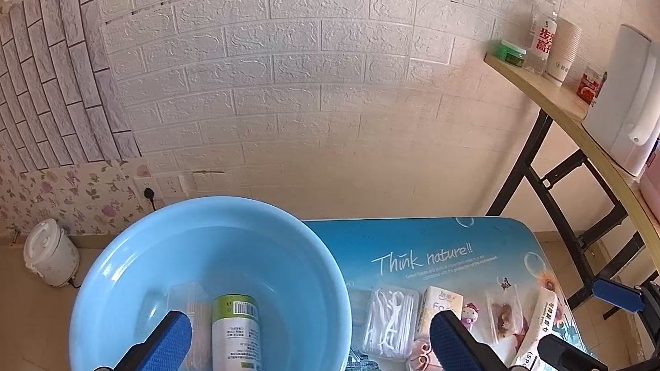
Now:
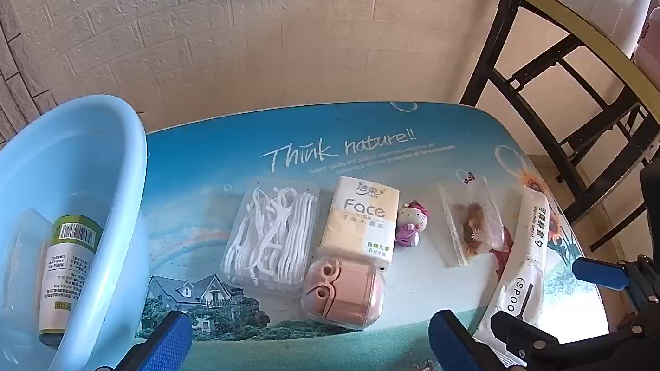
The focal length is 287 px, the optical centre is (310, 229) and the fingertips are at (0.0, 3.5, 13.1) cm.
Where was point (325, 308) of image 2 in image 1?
[423, 368]
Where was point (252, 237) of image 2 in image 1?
[377, 324]
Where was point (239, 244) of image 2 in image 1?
[370, 328]
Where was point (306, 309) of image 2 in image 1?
[411, 369]
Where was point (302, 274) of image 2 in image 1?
[409, 348]
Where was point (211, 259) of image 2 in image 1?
[353, 337]
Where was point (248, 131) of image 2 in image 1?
[359, 238]
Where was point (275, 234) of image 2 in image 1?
[393, 323]
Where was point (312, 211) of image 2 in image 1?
[413, 309]
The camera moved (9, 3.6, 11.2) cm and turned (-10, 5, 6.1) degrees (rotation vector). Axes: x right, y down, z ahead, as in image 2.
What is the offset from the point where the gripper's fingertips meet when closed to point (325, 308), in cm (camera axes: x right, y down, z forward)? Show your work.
In image 1: (423, 368)
Lens distortion: too large to triangulate
Estimated depth ≈ 15.6 cm
Right of the camera = (x - centre x) × depth / focal length = (325 - 310) × 15.6 / 287 = 0.8 cm
Down from the camera = (y - centre y) × depth / focal length = (308 - 229) × 15.6 / 287 = 4.3 cm
Offset = (right, down, depth) - fingertips = (0.8, 4.3, 15.6) - (0.0, 3.5, 13.1) = (0.8, 0.8, 2.5) cm
Between the fingers? no
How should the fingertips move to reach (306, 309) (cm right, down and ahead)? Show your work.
In image 1: (411, 369)
Lens distortion: too large to triangulate
Estimated depth ≈ 16.3 cm
Right of the camera ≈ -0.2 cm
Down from the camera ≈ 4.7 cm
Offset = (right, down, depth) - fingertips = (-0.2, 4.7, 16.3) - (0.0, 3.5, 13.1) = (-0.2, 1.2, 3.2) cm
Between the fingers? no
